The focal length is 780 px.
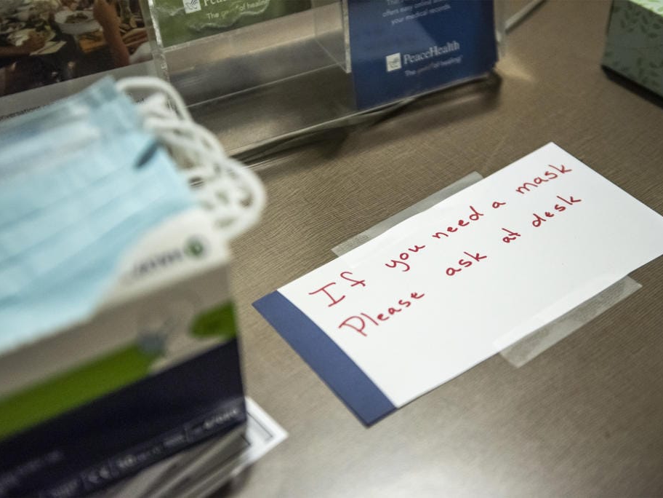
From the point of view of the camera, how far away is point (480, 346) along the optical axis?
0.54 metres

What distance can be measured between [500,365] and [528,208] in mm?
161

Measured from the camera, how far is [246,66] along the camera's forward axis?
74cm

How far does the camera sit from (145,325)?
38cm

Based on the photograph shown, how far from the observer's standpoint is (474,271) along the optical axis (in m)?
0.59

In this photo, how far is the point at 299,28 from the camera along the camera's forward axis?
0.74 meters

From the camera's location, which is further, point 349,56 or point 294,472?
point 349,56

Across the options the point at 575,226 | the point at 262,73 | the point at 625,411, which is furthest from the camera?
the point at 262,73

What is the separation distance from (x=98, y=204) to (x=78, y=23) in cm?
26

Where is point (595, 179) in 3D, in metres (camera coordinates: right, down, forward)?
(0.23, -0.06, 0.67)

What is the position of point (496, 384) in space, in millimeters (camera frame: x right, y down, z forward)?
(112, 92, 526)

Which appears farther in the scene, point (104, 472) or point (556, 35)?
point (556, 35)

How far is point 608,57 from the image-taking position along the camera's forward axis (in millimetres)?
766

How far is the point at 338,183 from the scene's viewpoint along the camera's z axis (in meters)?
0.67

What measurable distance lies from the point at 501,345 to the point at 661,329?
117mm

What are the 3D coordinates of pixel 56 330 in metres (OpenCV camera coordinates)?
(-0.12, 0.04, 0.36)

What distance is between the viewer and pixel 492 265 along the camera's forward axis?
0.59 meters

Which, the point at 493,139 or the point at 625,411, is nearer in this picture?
the point at 625,411

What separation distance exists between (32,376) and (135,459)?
0.36 feet

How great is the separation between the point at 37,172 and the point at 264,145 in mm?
317

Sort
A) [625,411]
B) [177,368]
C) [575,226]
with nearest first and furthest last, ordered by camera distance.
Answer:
[177,368]
[625,411]
[575,226]

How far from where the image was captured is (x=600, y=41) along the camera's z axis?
2.68 feet

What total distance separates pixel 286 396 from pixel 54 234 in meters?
0.20
